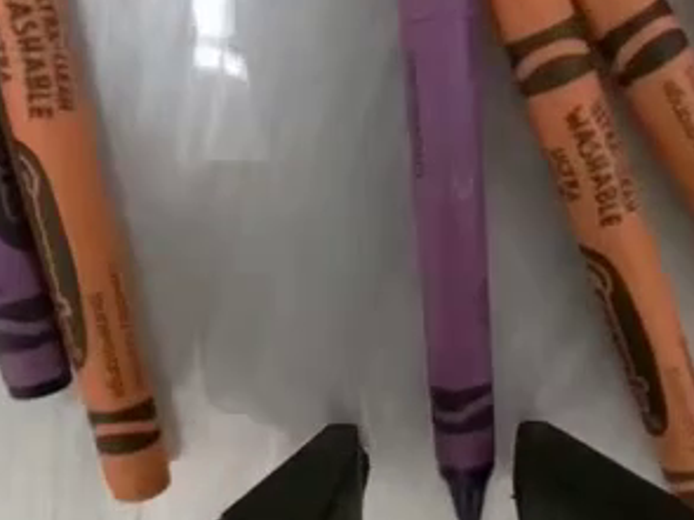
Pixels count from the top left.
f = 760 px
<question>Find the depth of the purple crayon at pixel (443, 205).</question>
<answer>9.1 centimeters</answer>
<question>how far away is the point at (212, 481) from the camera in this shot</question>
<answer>10.6 centimeters</answer>
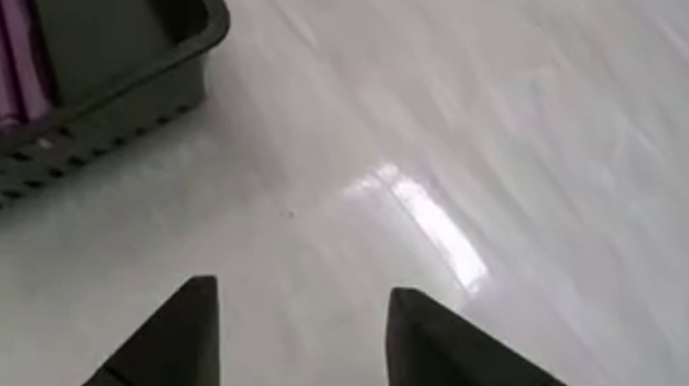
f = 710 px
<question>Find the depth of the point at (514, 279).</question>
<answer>19.5 centimeters</answer>
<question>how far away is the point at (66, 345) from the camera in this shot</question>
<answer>19.4 centimeters</answer>
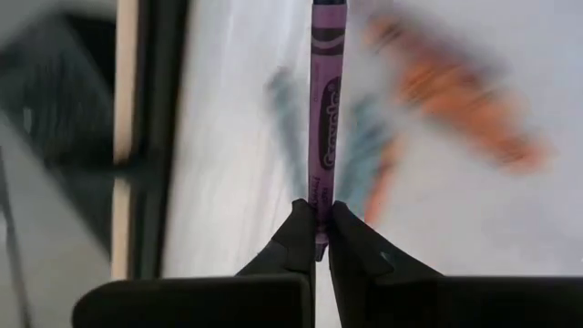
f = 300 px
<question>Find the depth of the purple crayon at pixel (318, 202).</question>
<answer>10.1 centimeters</answer>
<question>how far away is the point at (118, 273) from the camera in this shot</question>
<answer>23.9 centimeters</answer>
